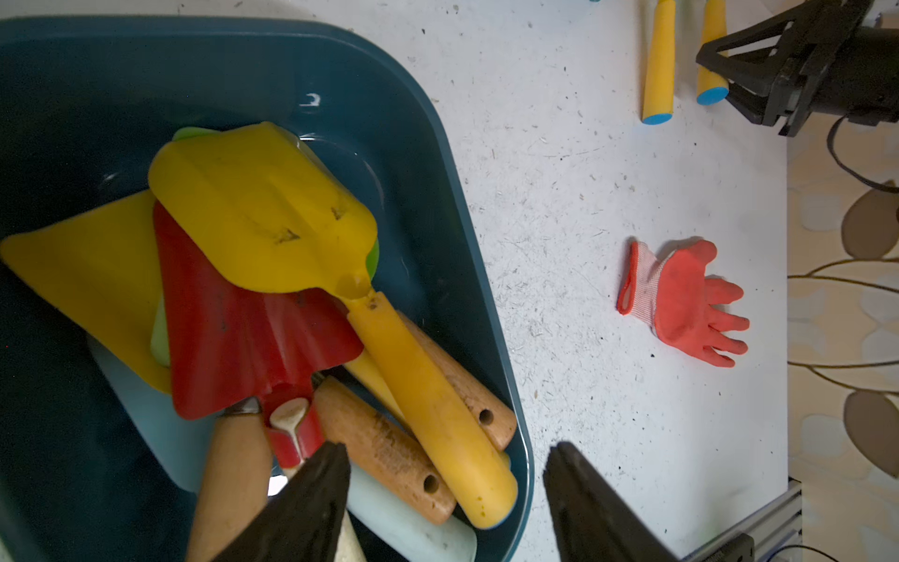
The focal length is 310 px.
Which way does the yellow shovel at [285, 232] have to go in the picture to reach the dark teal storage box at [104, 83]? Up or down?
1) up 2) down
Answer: 1)
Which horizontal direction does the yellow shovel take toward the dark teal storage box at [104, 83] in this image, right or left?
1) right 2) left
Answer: 2)
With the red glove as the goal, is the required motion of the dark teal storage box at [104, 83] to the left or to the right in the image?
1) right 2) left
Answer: 1)
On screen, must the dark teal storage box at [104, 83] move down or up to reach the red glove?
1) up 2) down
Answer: 2)
